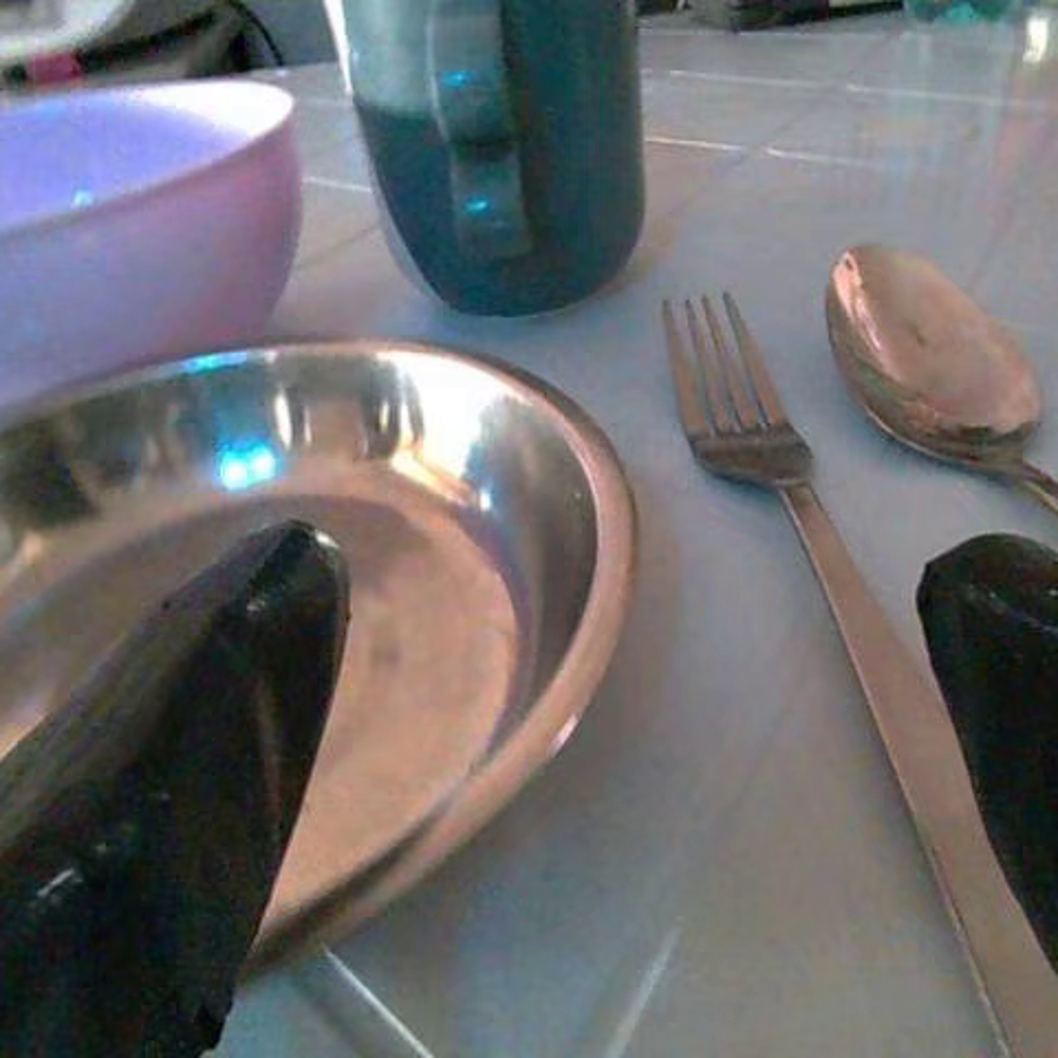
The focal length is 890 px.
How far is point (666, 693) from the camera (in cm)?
14.5
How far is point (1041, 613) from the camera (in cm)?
7.8
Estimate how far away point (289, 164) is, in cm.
21.8
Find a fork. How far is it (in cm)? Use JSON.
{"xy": [743, 439], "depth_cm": 19.1}
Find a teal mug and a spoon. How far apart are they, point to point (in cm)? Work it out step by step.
Teal mug: at (499, 109), depth ≈ 19.3 cm
Spoon: at (929, 364), depth ≈ 18.5 cm
Gap across the image ≈ 10.6 cm
Depth gap = 19.3 - 18.5 = 0.8 cm
Straight-line distance = sqrt(gap across the image^2 + depth gap^2) = sqrt(10.6^2 + 0.8^2) = 10.6 cm
